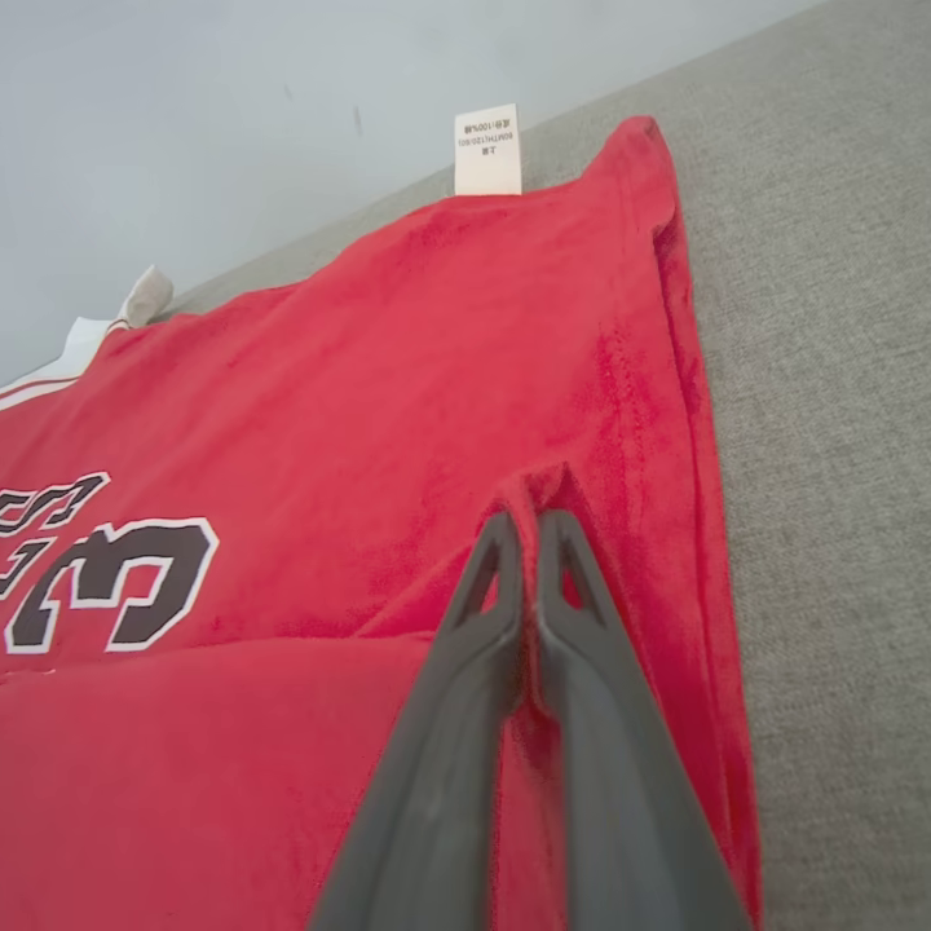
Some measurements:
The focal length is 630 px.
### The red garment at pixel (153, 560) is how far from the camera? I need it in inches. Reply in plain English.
The red garment at pixel (153, 560) appears at a camera distance of 7.8 in.

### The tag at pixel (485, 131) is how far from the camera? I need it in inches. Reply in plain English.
The tag at pixel (485, 131) appears at a camera distance of 9.5 in.

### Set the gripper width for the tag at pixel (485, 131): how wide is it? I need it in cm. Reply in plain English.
The width of the tag at pixel (485, 131) is 2.5 cm.

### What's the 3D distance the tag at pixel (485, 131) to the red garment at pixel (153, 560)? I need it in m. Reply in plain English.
The estimated distance from the red garment at pixel (153, 560) to the tag at pixel (485, 131) is 0.196 m.

